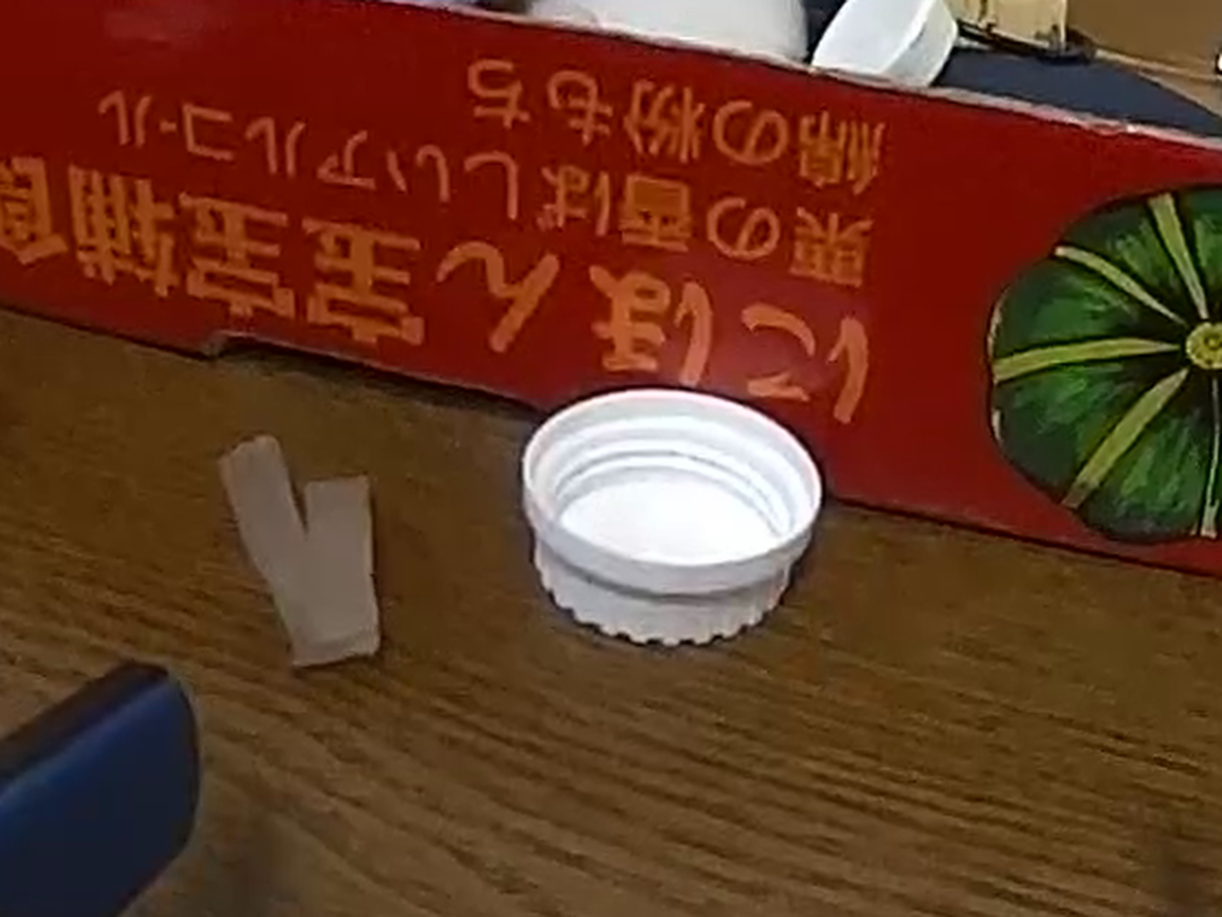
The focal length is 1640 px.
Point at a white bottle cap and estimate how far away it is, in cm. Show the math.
Position in the image: (664, 500)
Endpoints: (528, 517), (816, 517)
Apparent size = 816 − 528 = 288 px
Actual size ≈ 3.9 cm
Depth = focal length × actual size / apparent size = 1640 × 3.9 / 288 = 22.2 cm
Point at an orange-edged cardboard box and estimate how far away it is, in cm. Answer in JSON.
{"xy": [1031, 322], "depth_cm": 22.3}
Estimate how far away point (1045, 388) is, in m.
0.228
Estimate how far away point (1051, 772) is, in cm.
20.2
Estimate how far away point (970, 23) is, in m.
0.288
